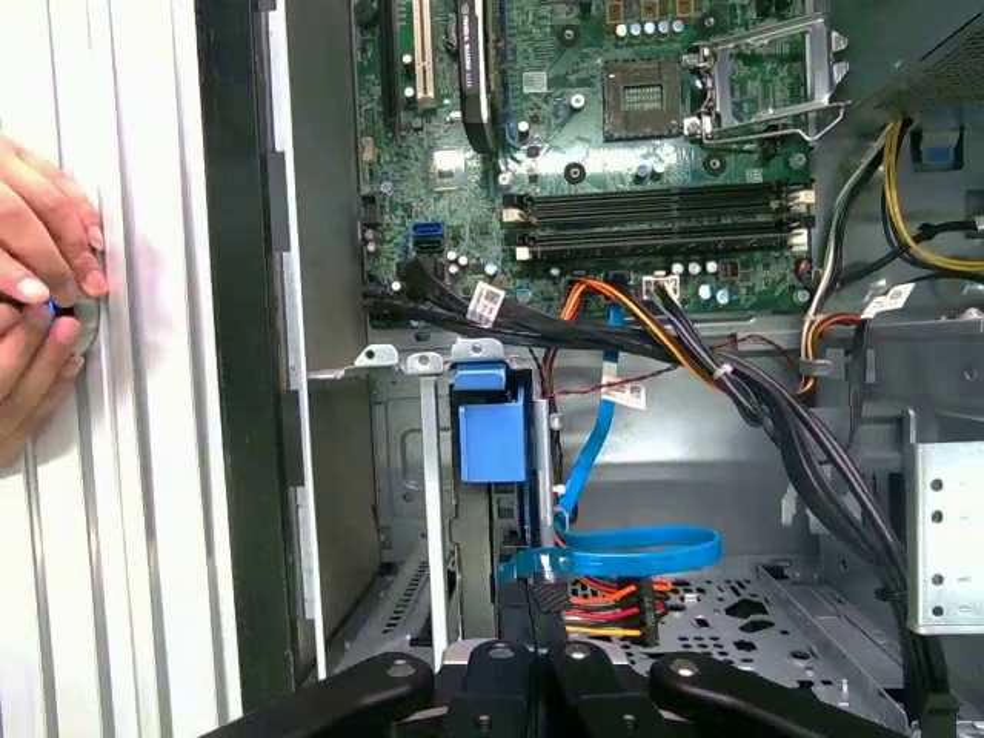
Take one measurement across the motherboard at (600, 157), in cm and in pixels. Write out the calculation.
Real span ≈ 24.6 cm
Edge pixels: (359, 157), (811, 157)
Span in the image = 811 - 359 = 452 px
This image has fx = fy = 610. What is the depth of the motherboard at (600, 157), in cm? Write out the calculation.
Depth = focal length * real span / span in the image = 610 * 24.6 / 452 = 33.2 cm
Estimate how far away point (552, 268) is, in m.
0.331
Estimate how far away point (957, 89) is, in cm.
27.6
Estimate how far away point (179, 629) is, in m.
0.389
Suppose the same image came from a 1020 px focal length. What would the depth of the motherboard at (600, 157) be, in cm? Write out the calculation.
Depth = focal length * real span / span in the image = 1020 * 24.6 / 452 = 55.5 cm
